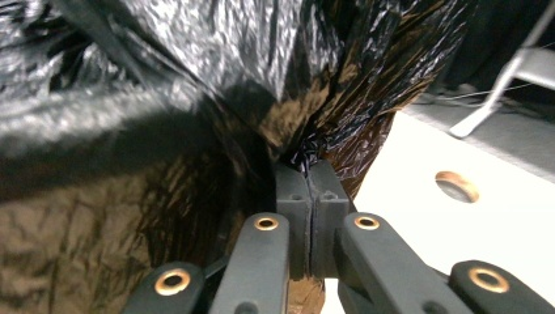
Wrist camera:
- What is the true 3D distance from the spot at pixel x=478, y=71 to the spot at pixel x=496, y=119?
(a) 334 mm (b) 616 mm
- a
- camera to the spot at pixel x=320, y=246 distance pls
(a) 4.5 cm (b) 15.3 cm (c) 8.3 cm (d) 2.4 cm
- c
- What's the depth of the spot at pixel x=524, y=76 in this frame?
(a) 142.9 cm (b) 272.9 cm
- a
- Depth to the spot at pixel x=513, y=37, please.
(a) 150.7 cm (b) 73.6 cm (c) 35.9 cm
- a
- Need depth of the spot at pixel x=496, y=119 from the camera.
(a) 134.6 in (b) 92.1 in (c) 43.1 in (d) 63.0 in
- d
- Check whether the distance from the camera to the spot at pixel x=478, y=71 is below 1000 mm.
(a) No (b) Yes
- a
